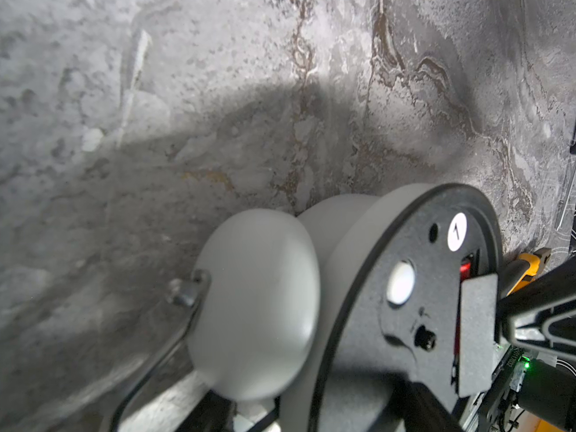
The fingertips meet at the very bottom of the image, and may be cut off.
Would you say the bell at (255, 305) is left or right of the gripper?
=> Left
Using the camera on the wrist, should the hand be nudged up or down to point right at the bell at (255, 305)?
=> Up
